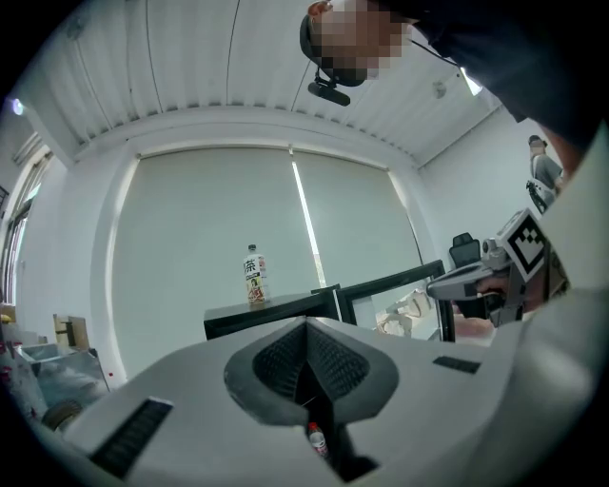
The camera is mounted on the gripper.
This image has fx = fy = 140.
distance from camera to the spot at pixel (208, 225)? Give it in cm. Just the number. 106.3
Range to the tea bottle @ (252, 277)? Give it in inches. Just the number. 20.4
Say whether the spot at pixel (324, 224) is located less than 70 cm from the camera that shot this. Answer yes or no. No.
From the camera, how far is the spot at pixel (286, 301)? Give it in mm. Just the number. 400
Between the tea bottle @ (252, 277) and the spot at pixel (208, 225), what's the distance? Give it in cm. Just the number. 85.1
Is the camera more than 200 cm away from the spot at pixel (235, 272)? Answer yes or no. No.
